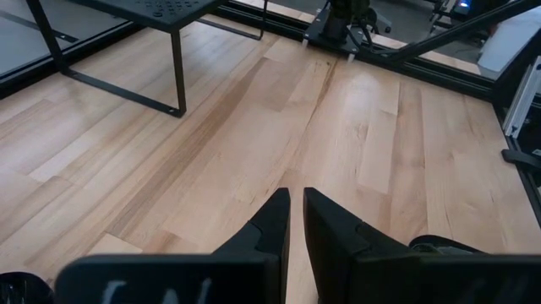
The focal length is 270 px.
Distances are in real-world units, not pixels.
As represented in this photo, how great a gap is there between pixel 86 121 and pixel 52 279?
20.8 cm

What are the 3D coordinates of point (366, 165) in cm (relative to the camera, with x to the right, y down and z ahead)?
(13.2, 1.6, 38.4)

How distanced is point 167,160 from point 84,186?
91 mm

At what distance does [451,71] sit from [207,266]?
724 mm

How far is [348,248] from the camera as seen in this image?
0.061 metres

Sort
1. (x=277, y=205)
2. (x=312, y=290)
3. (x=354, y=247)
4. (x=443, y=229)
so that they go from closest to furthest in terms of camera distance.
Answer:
1. (x=354, y=247)
2. (x=277, y=205)
3. (x=312, y=290)
4. (x=443, y=229)

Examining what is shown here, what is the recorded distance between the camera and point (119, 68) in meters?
0.453

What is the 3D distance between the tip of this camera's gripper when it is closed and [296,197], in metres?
0.223

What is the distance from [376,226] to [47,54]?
531 mm

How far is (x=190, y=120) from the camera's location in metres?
0.394

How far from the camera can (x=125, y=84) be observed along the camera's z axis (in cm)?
42.7

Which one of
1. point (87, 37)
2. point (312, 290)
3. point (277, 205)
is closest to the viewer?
point (277, 205)

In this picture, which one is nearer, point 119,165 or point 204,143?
point 119,165

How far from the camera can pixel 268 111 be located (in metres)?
0.434

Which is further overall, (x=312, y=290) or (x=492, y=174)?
(x=492, y=174)

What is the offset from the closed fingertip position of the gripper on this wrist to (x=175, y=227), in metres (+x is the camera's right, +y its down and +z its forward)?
(-0.110, 0.056, 0.171)

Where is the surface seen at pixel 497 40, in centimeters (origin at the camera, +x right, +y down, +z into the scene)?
(215.2, -109.0, 259.2)

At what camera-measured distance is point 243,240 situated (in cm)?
6.5

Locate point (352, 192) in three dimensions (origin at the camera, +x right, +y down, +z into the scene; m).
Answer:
(0.102, 0.049, 0.347)

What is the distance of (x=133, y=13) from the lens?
29.9 centimetres

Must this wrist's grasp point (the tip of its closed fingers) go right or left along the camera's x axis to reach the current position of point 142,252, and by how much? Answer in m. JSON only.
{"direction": "left", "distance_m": 0.134}

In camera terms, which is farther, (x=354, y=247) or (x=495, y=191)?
(x=495, y=191)

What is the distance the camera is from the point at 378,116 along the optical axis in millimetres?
471

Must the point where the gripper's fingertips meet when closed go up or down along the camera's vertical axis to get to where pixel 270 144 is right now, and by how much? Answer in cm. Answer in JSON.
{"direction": "up", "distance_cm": 3.3}

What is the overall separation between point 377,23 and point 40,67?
755 millimetres

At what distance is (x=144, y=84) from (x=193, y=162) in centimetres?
18.7

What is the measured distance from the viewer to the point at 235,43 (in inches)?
22.51
